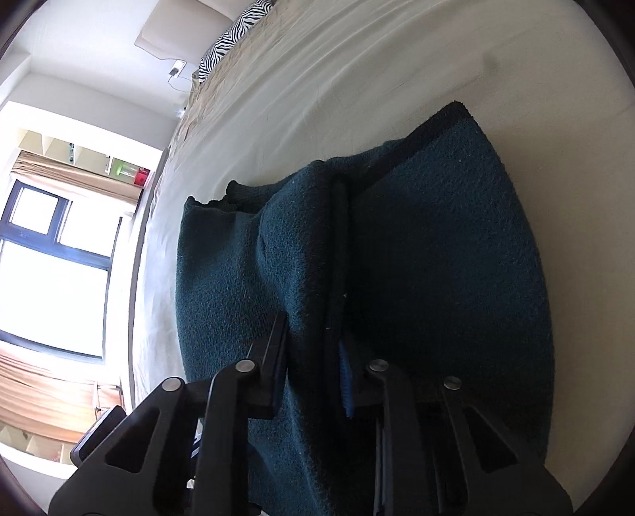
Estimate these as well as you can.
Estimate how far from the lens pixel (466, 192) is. 113 mm
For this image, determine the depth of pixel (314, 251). 131 mm
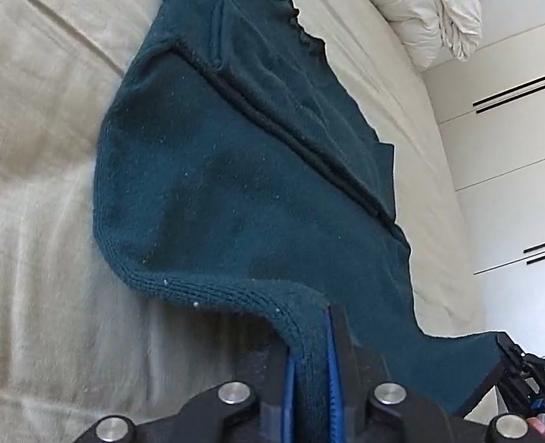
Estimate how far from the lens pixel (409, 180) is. 769 mm
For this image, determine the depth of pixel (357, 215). 463 mm
